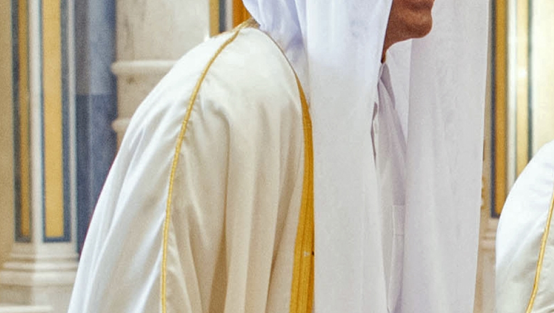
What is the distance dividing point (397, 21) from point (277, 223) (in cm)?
39

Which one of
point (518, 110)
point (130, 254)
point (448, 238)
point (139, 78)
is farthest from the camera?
point (518, 110)

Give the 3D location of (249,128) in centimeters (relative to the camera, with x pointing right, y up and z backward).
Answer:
(-3, 4, -181)

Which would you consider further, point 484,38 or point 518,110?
point 518,110

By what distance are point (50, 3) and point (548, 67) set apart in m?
3.09

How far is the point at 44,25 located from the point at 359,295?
13.9 ft

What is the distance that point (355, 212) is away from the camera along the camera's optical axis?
6.04ft

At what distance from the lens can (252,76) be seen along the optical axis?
1.85m

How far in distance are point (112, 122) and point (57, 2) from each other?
54 centimetres

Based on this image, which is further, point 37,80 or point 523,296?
point 37,80

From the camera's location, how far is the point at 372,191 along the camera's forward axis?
1.89 m

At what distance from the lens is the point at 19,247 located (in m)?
5.95

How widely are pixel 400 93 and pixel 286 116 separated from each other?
36cm

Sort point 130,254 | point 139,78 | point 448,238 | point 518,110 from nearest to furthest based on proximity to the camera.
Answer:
point 130,254, point 448,238, point 139,78, point 518,110

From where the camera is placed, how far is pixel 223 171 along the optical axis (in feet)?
5.86

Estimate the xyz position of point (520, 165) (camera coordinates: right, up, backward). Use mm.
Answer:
(1315, -49, -7625)

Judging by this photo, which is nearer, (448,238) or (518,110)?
(448,238)

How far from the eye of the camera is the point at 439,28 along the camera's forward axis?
7.26ft

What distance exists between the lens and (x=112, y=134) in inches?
233

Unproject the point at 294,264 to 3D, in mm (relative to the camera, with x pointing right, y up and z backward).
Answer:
(22, -139, -1840)

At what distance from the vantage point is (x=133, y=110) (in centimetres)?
585

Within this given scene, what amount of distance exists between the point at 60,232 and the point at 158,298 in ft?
13.9

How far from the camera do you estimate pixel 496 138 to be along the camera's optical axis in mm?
7687
